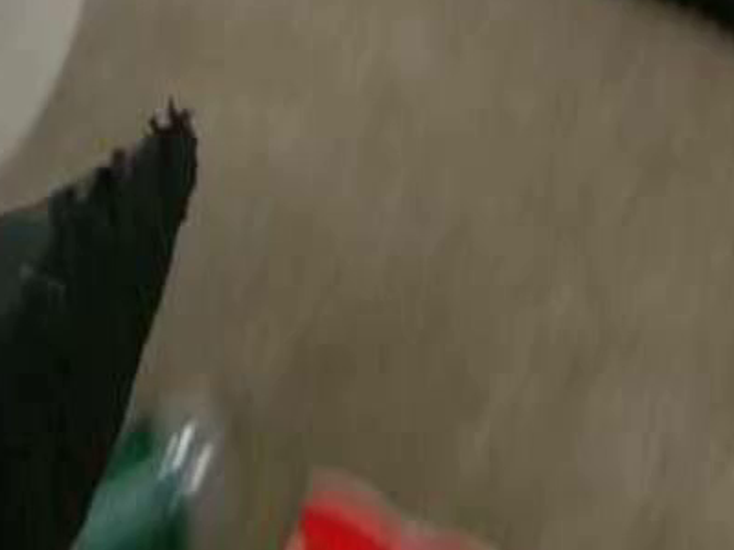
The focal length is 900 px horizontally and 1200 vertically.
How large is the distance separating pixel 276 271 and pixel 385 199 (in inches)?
3.43

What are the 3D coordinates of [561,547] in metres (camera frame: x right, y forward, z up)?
(0.112, 0.509, -0.114)

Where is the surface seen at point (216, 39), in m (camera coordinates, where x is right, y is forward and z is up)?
(-0.122, 0.762, 0.148)

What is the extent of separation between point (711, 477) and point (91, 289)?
1.594 ft

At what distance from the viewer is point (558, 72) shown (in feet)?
2.330

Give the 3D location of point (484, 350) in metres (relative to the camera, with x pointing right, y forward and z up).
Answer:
(0.078, 0.581, -0.036)

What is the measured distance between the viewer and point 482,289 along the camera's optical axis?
605 mm

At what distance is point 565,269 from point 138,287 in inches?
20.57

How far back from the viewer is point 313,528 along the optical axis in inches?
19.93

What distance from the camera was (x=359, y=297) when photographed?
611 mm

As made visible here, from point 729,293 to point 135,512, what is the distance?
1.250 feet

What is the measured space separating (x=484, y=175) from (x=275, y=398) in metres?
0.198

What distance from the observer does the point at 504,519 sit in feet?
1.706

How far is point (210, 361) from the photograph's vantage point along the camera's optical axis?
1.953ft

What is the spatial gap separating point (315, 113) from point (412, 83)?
80 mm

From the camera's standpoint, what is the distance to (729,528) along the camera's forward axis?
0.503 meters

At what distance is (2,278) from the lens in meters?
0.095

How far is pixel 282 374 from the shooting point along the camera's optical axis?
58.5 cm
